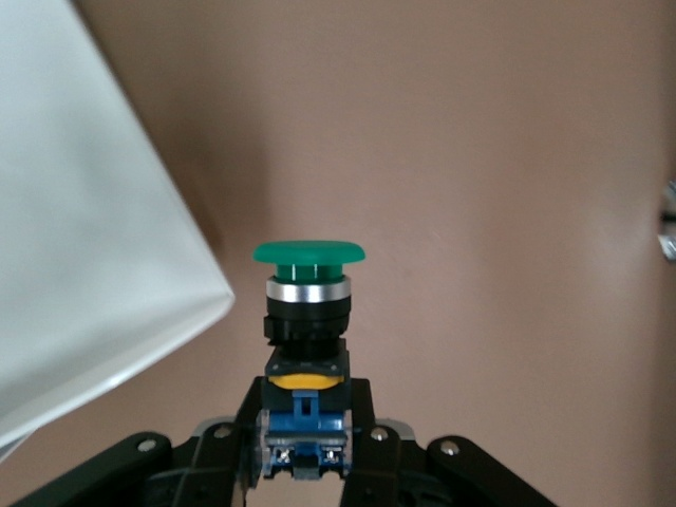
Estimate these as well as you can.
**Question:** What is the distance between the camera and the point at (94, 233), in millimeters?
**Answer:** 269

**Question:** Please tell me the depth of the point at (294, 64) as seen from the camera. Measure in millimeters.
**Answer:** 341

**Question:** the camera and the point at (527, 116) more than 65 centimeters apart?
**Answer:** no

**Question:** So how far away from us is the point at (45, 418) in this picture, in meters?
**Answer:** 0.226

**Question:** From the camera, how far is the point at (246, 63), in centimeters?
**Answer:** 33.6

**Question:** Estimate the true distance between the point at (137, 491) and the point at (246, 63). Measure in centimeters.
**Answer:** 32.2

